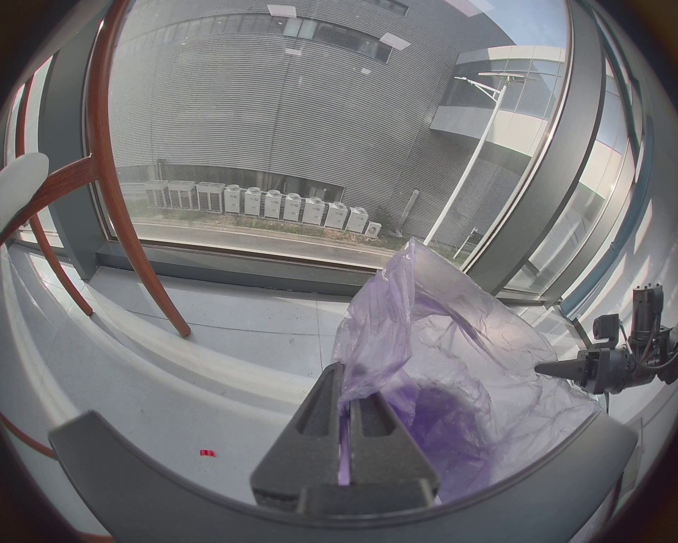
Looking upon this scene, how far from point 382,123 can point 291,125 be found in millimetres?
196

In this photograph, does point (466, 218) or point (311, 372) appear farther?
point (466, 218)

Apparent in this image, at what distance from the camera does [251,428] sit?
0.840ft

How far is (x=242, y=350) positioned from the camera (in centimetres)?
36.1

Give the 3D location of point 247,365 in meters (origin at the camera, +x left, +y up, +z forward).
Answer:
(0.199, -0.200, 0.340)

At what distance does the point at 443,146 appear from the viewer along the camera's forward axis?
1.237ft

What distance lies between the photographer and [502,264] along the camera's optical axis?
549mm

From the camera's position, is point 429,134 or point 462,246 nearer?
point 429,134

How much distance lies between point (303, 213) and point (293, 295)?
0.745ft

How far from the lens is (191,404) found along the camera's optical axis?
0.24m

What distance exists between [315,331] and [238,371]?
0.668 ft

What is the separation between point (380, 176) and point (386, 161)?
40 millimetres

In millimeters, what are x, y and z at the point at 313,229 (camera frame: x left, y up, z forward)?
(76, 116, 498)

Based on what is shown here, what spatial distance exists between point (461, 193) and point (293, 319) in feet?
1.99

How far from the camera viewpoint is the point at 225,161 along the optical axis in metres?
0.33

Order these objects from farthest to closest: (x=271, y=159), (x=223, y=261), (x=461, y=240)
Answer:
(x=461, y=240) > (x=223, y=261) > (x=271, y=159)

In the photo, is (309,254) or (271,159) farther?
(309,254)

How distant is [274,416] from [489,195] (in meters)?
0.84

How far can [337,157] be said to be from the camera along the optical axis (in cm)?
37.6

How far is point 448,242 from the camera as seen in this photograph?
60.4 cm

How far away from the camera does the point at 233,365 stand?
1.083 feet

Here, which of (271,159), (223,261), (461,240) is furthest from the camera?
(461,240)

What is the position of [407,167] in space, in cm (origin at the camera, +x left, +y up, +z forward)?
(-16.6, 26.1, 41.0)
